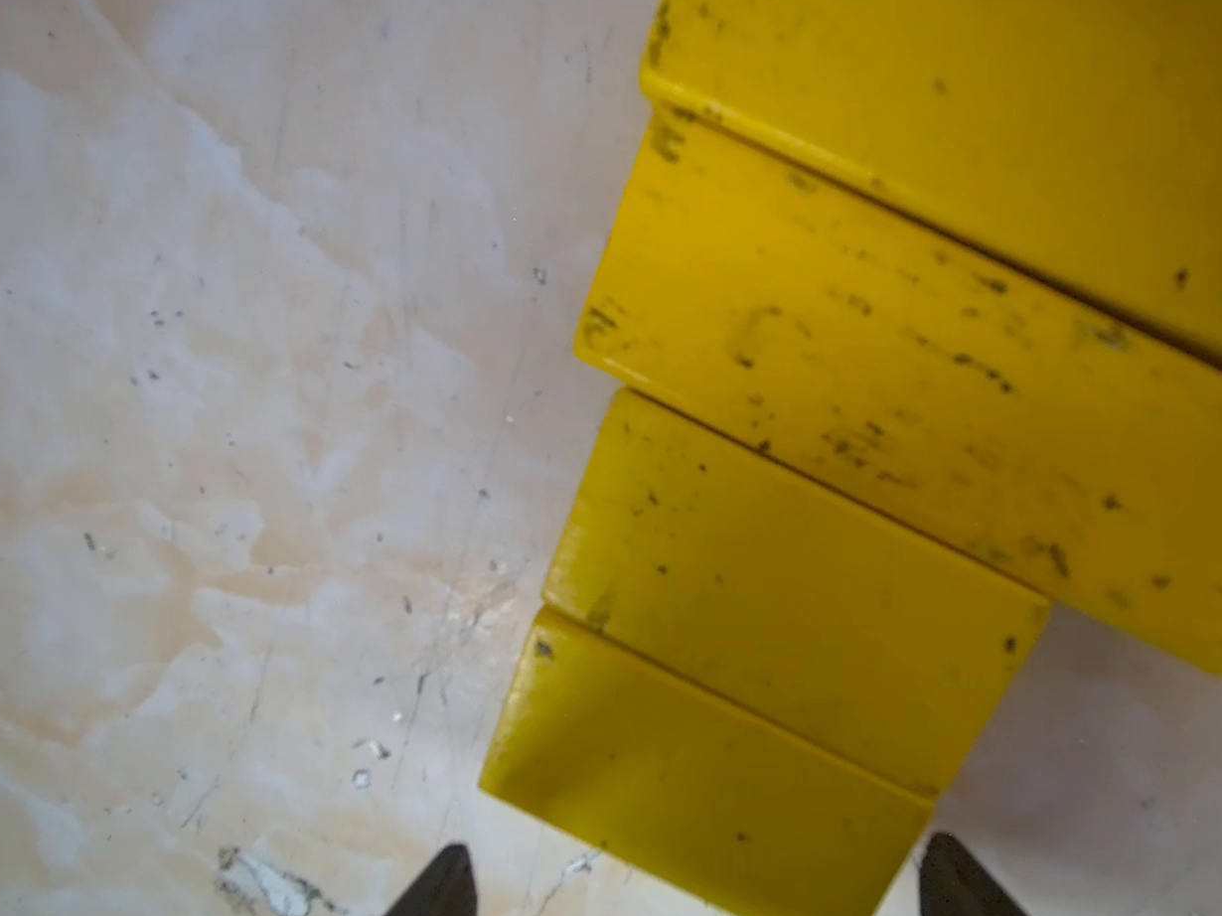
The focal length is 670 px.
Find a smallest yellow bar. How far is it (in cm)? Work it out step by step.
Pixel: (712, 792)
Opposite edges: (508, 695), (889, 887)
Size in pixels = √((889 − 508)² + (887 − 695)²) = 427 px
Physical size ≈ 5.9 cm
Depth = focal length × physical size ÷ size in pixels = 670 × 5.9 ÷ 427 = 9.3 cm
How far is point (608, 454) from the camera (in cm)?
8.6
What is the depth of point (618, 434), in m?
0.086
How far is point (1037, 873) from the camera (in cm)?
10.7
